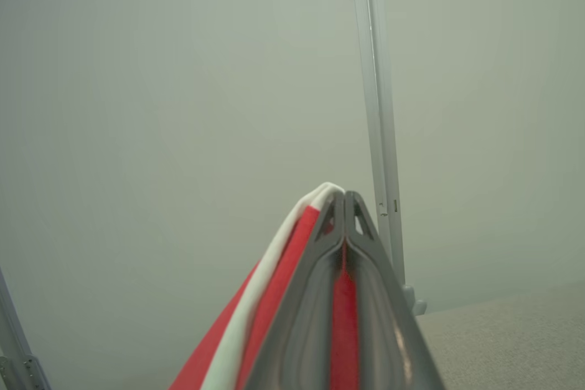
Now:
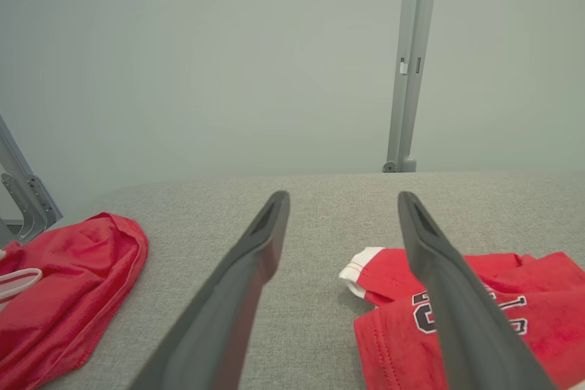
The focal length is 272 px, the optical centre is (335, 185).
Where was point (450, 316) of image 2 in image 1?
on the gripper
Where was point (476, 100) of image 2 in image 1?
[451, 226]
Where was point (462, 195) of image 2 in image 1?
[457, 348]
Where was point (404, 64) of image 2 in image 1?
[383, 207]
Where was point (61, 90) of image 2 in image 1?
[73, 271]
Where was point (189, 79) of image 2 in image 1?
[193, 248]
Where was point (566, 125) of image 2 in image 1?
[538, 231]
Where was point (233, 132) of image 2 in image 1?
[234, 289]
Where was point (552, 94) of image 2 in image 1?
[514, 209]
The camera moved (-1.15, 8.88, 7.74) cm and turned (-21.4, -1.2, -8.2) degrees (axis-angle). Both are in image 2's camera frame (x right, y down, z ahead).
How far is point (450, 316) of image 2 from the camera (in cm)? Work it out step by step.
Same point in image 1: it moves with the camera, so can't triangulate
Depth by eye ≈ 6.4 cm
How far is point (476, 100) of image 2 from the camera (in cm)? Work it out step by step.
Same point in image 1: (451, 226)
Lens distortion: small
With the camera's turn undone = (451, 226) rotated by (21.4, 1.2, 8.2) degrees = (458, 140)
Disparity in y = 140 - 100 = 40 px
Pixels from centre = 140 - 185 = -45 px
Depth = (focal length · move down - pixels from centre · move ahead) / disparity = (272 · 8.88 - (-45) · 7.74) / 40 = (2415.36 - (-348.3)) / 40 = 2763.66 / 40 = 69.1 cm
